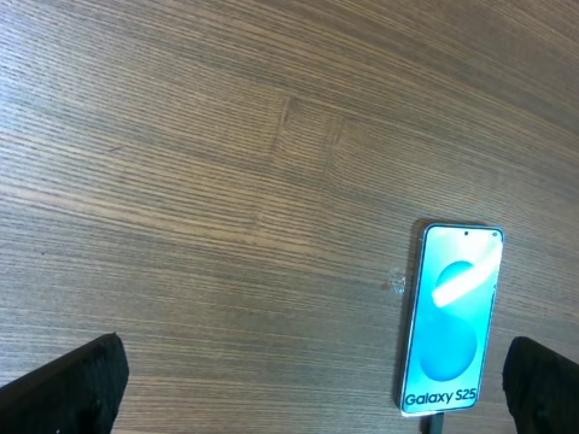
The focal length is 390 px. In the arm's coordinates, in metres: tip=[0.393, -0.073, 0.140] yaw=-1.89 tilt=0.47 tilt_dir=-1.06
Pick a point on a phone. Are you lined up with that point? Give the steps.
Phone: pixel (461, 248)
Spot straight below the gripper: (238, 245)
Gap right in the picture ≈ 0.159 m
Gap up in the picture ≈ -0.010 m
Picture right, in the arm's axes = (cos(yaw), sin(yaw)) = (cos(-1.89), sin(-1.89)) = (-0.314, -0.949)
Picture up, in the arm's axes = (-sin(yaw), cos(yaw)) = (0.949, -0.314)
Move = gap right × picture right + gap up × picture up = 0.159 × (-0.314, -0.949) + (-0.010) × (0.949, -0.314) = (-0.059, -0.148) m
Target = tip + move = (0.393, -0.073) + (-0.059, -0.148) = (0.334, -0.221) m
Distance to move = √((-0.059)² + (-0.148)²) = 0.159 m
Lined up (within 0.02 m)? 0.159 ≥ 0.02, so no
